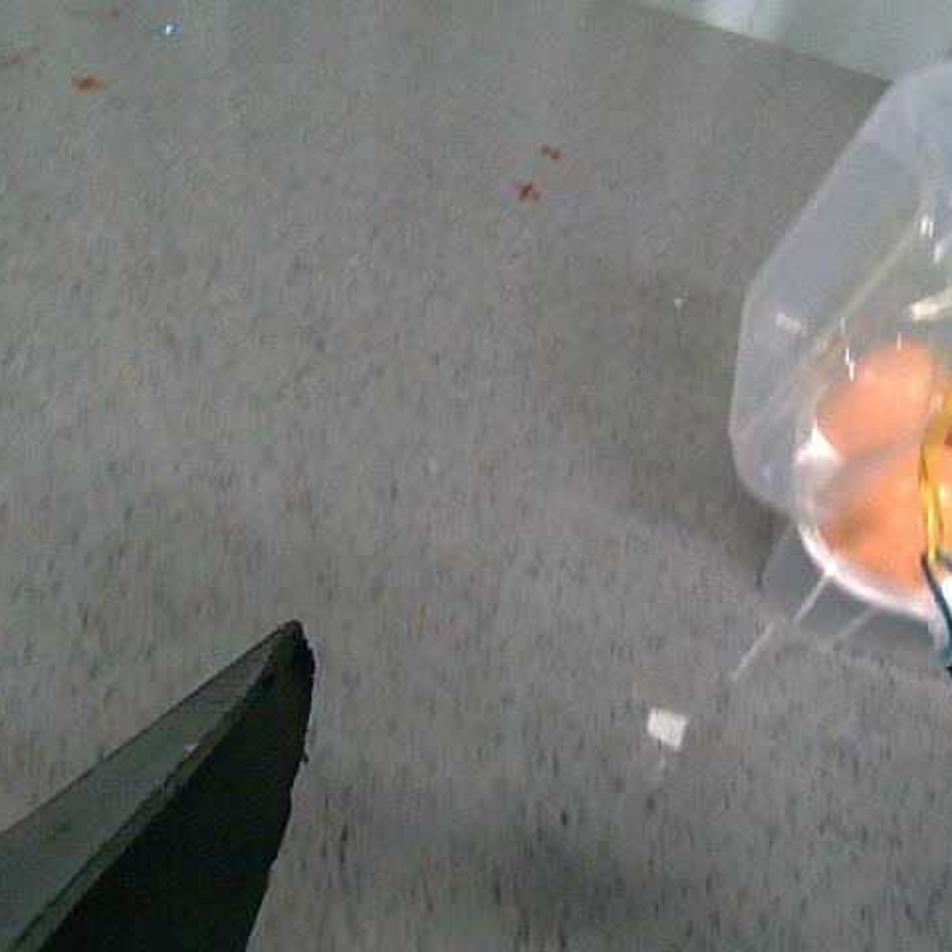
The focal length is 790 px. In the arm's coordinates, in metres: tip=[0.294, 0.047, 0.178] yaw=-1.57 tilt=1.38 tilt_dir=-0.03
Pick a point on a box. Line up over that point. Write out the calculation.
Box: pixel (833, 588)
Going straight down, the gripper lands at: (522, 939)
Gap right in the image ≈ 0.078 m
Gap up in the image ≈ 0.083 m
Image right, in the arm's axes = (cos(yaw), sin(yaw)) = (cos(-1.57), sin(-1.57)) = (0.001, -1.000)
Image up, in the arm's axes = (-sin(yaw), cos(yaw)) = (1.000, 0.001)
Move = gap right · image right + gap up · image up = 0.078 · (0.001, -1.000) + 0.083 · (1.000, 0.001) = (0.083, -0.078) m
Goal = tip + move = (0.294, 0.047) + (0.083, -0.078) = (0.377, -0.031) m
Distance to move = √(0.083² + (-0.078)²) = 0.114 m
Lined up before moving (within 0.02 m)? 0.114 ≥ 0.02, so no
